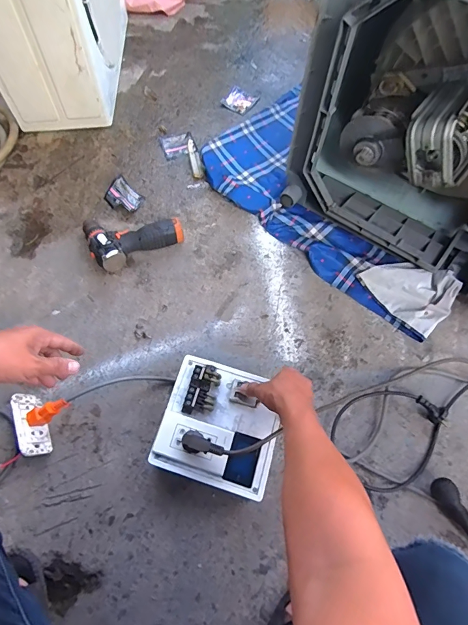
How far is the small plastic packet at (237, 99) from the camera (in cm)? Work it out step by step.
Edge pixels: (227, 94), (251, 108)
Physical size ~ 8.0 cm
Apparent size = sqrt((251 - 227)**2 + (108 - 94)**2) = 28 px
Focal length ~ 370 px
Depth = focal length * physical size / apparent size = 370 * 8.0 / 28 = 105.7 cm
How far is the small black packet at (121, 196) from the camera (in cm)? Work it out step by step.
Edge pixels: (110, 184), (136, 211)
Physical size ~ 9.0 cm
Apparent size = sqrt((136 - 110)**2 + (211 - 184)**2) = 37 px
Depth = focal length * physical size / apparent size = 370 * 9.0 / 37 = 90.0 cm
